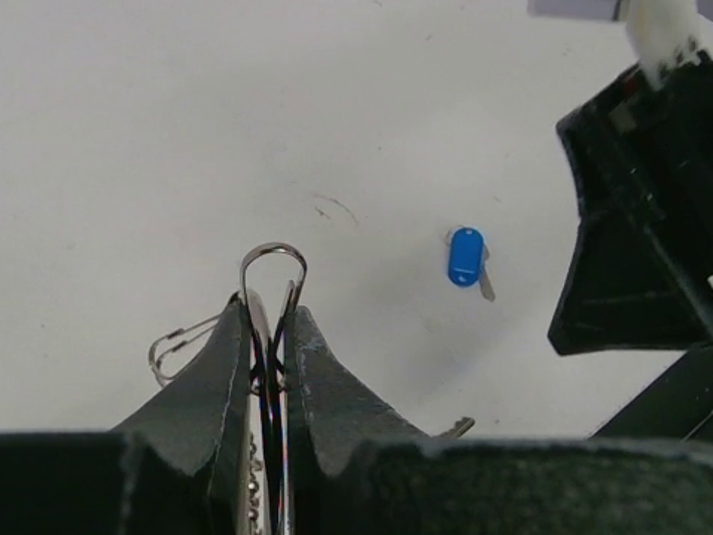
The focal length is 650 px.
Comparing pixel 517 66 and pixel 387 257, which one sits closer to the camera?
pixel 387 257

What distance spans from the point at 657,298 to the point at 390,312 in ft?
0.687

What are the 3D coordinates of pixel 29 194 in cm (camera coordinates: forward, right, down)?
(45.8, -24.6, -5.5)

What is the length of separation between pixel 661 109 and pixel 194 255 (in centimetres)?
31.5

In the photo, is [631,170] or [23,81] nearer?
[631,170]

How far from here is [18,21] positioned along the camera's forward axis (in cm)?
55.9

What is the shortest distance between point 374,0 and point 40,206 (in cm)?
38.6

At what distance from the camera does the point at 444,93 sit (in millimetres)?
583

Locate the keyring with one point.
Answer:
(273,267)

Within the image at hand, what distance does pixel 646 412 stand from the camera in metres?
0.446

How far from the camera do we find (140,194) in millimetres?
474

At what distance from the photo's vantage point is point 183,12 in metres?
0.597

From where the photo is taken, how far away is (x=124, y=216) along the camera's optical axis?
1.514ft

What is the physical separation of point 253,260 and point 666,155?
288 mm

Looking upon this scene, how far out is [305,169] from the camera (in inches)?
20.14

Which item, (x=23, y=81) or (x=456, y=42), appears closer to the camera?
(x=23, y=81)

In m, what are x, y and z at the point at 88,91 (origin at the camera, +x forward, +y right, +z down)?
(0.524, -0.229, -0.150)

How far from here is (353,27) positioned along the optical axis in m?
0.616
